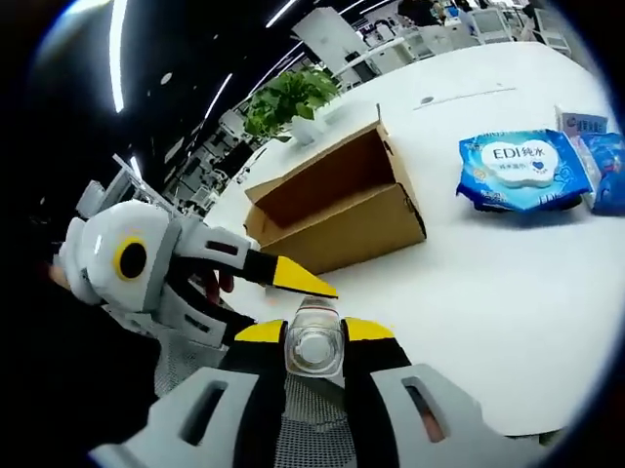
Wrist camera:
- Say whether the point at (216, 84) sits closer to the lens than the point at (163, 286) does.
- no
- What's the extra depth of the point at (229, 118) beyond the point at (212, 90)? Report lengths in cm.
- approx. 129.6 centimeters
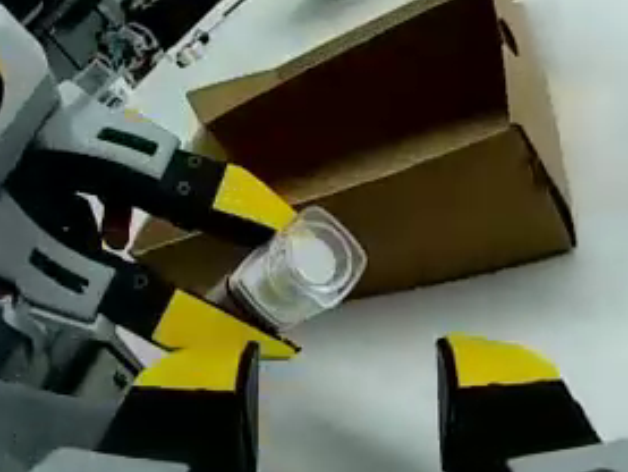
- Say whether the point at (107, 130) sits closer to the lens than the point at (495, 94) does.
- yes
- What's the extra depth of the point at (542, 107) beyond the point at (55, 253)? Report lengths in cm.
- approx. 7.9 centimeters
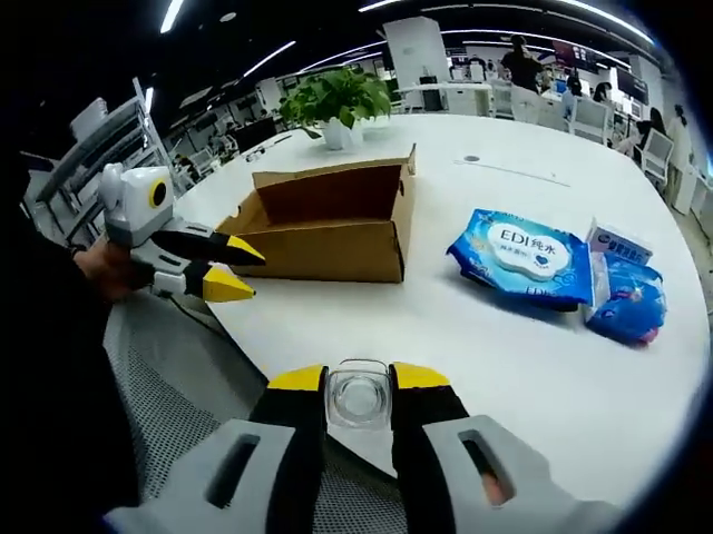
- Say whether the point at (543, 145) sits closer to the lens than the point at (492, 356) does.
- no
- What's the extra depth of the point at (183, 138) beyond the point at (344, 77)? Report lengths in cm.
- approx. 368.8 centimeters
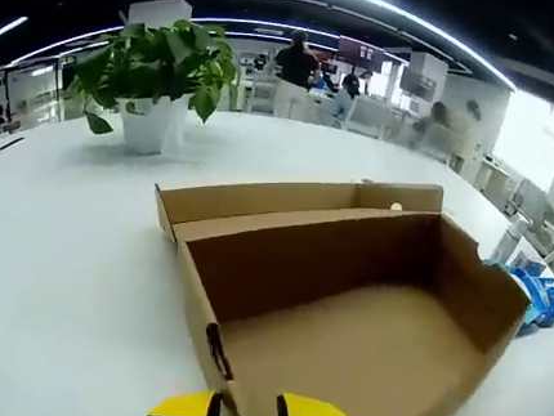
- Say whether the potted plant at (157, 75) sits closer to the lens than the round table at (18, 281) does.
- no
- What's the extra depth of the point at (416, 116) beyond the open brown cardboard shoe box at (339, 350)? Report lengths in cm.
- approx. 303.1 centimeters
